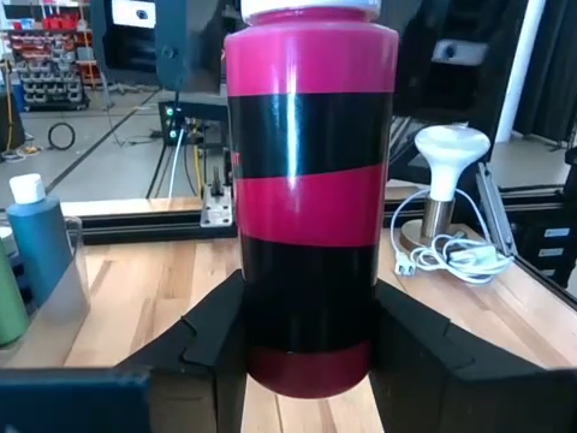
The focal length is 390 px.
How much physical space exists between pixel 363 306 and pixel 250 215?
0.031 metres

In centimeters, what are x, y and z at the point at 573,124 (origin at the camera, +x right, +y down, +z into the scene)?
(262.1, -84.6, 370.3)

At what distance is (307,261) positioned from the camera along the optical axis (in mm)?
76

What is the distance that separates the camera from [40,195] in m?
0.379

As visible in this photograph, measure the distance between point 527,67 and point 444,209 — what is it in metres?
4.038

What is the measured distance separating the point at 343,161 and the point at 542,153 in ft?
14.174

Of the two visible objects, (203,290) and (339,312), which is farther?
(203,290)

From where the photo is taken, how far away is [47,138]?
4.043m

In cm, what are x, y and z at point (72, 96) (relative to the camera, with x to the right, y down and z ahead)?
(-285.1, -157.8, 497.2)

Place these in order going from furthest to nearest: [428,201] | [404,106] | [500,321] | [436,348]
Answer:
[428,201] > [500,321] > [404,106] > [436,348]

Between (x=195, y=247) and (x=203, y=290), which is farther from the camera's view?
(x=195, y=247)

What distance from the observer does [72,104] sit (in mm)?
5000

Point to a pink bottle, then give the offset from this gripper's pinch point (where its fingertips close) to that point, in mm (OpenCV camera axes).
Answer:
(309, 181), offset (0, -27, -39)

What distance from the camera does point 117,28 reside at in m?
0.179

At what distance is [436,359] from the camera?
2.48 inches

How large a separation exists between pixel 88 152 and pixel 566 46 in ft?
14.808

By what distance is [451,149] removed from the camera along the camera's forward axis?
513mm

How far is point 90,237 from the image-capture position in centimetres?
58.4
